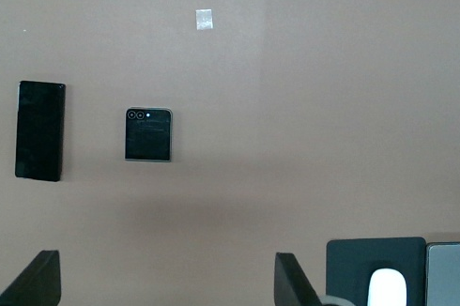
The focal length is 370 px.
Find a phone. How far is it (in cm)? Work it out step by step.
Position in the image: (41, 99)
Opposite edges: (37, 179), (42, 81)
Size in the image = √((42 - 37)² + (179 - 81)²) = 98 px
True size ≈ 15.6 cm
Distance = focal length × true size / size in the image = 370 × 15.6 / 98 = 58.9 cm
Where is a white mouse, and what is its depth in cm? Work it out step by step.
Position in the image: (388, 299)
Opposite edges: (368, 298), (406, 301)
Size in the image = √((406 - 368)² + (301 - 298)²) = 38 px
True size ≈ 6.1 cm
Distance = focal length × true size / size in the image = 370 × 6.1 / 38 = 59.4 cm
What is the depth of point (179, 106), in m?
0.571
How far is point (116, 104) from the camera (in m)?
0.573
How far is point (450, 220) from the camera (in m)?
0.583
